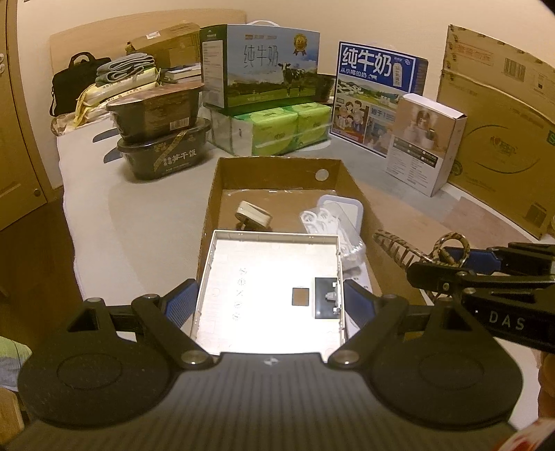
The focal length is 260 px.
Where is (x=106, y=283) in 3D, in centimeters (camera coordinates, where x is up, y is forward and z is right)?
(-8.4, 28.4, -21.6)

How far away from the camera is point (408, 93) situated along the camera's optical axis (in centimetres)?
47.9

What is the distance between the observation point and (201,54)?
19.12 inches

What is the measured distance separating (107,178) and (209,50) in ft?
1.158

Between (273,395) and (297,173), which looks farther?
(297,173)

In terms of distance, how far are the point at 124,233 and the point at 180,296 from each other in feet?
0.999

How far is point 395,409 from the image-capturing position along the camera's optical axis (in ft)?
0.127

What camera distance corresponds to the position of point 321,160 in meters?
0.427

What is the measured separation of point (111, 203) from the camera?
0.413 meters

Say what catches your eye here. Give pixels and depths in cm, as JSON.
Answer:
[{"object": "shallow white tray", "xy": [269, 281], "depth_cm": 15.5}, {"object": "cardboard box", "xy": [278, 170], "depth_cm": 43.2}]

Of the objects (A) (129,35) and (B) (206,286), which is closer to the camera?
(B) (206,286)

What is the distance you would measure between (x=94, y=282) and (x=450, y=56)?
80.1cm

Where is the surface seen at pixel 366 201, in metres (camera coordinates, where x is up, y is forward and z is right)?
(0.025, 0.335, 0.130)

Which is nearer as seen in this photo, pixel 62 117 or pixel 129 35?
pixel 62 117

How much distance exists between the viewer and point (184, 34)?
1.054 m

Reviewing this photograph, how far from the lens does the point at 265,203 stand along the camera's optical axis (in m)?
0.421

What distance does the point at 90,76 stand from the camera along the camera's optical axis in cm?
89.0

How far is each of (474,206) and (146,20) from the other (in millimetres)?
1690
